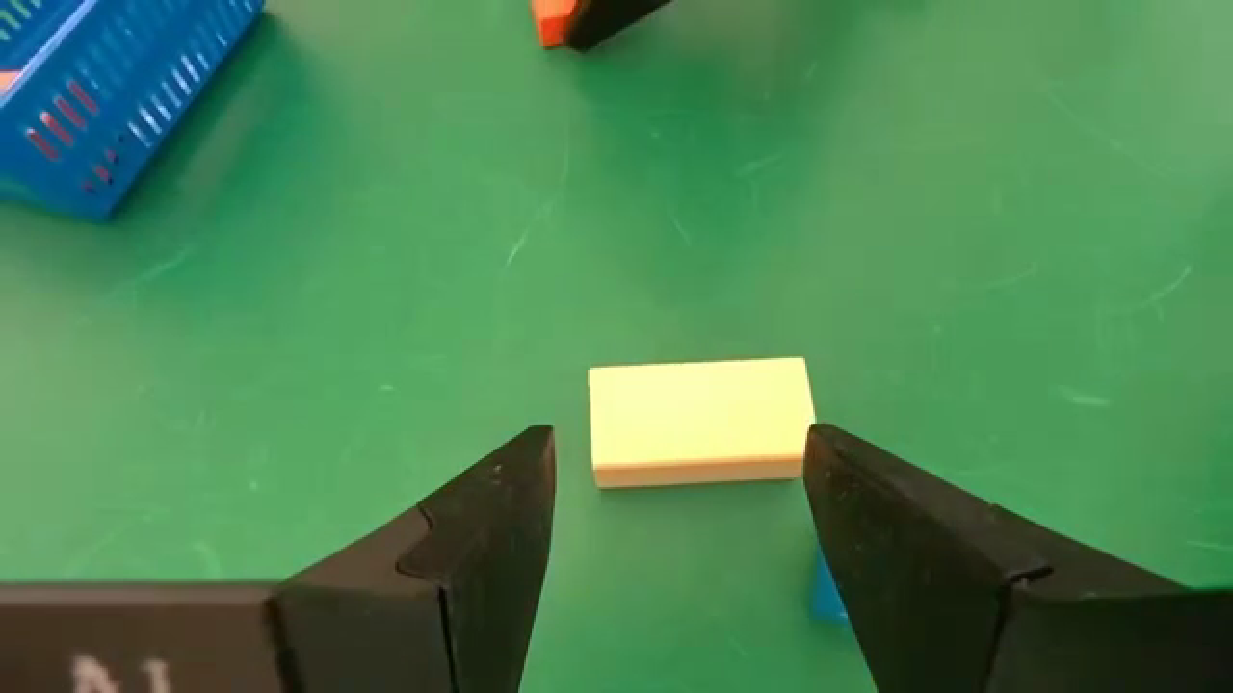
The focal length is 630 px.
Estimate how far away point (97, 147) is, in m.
0.21
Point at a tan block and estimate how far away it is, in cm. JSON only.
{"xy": [696, 422], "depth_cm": 16.5}
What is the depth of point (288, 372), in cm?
20.3
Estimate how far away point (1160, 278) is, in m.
0.21
